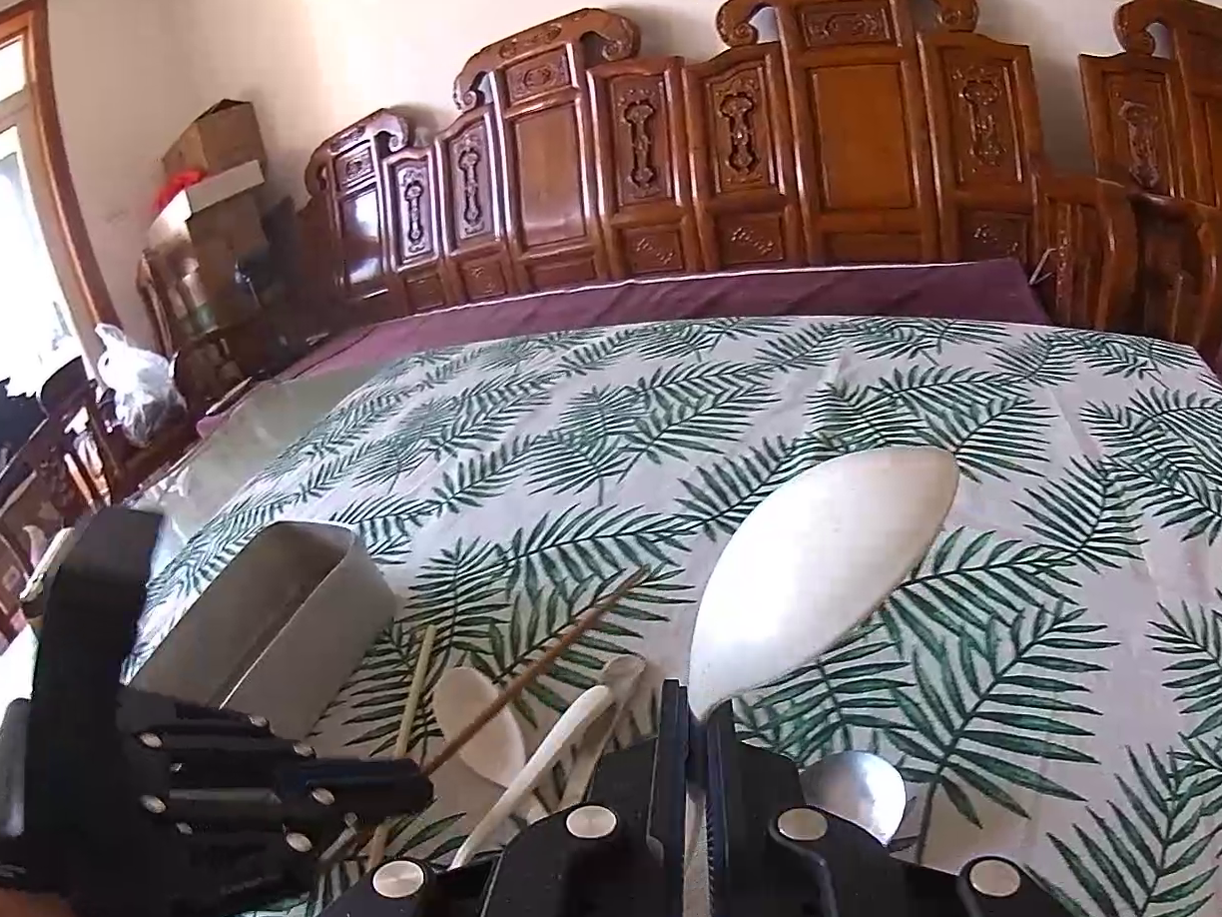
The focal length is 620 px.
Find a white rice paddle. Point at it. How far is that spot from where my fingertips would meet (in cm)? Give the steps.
Where the fingertips would meet: at (699, 720), depth ≈ 12.9 cm
White rice paddle: at (819, 564), depth ≈ 10.7 cm
Forward = object depth - fingertip depth = 10.7 - 12.9 = -2.2 cm
Right of the fingertips ≈ 2.1 cm
Down from the fingertips ≈ -3.4 cm
Straight-line distance = sqrt(forward^2 + right^2 + down^2) = sqrt((-2.2)^2 + 2.1^2 + (-3.4)^2) = 4.6 cm
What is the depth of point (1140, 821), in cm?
16.7
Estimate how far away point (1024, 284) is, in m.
0.851
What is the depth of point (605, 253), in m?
1.249
